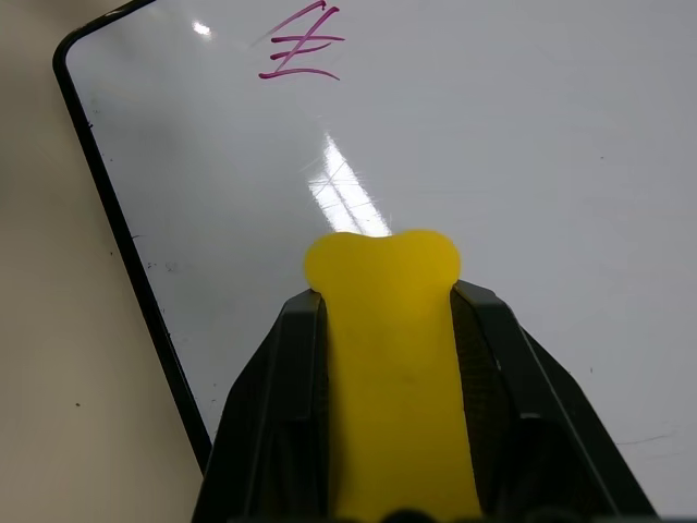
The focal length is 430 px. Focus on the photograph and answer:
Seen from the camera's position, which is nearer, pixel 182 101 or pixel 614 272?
pixel 614 272

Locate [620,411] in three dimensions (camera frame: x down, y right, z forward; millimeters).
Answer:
(36, 66, 101)

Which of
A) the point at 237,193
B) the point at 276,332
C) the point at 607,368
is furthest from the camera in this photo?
the point at 237,193

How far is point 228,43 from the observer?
0.15 metres

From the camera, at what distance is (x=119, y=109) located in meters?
0.14

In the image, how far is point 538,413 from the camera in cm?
6.0

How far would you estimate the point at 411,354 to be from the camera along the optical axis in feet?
0.28

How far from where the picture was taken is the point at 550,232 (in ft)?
0.38

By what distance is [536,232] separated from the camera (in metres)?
0.12

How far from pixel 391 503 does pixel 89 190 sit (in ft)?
0.42

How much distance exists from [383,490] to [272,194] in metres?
0.09

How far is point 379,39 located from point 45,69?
120mm

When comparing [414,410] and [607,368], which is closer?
[414,410]

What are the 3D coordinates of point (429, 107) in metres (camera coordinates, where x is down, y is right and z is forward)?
(-0.047, 0.027, 0.131)

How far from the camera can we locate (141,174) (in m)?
0.13

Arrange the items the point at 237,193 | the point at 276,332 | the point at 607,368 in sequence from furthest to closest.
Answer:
the point at 237,193 > the point at 607,368 > the point at 276,332

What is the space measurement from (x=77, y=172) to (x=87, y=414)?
0.251 feet

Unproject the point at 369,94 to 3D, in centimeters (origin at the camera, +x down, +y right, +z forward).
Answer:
(-5.2, 0.9, 13.5)

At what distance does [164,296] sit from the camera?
123 mm

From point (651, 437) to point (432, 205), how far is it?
0.08 metres

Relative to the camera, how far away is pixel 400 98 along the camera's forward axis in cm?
13.3

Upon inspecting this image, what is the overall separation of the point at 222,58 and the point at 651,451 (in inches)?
6.53

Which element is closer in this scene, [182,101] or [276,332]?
[276,332]
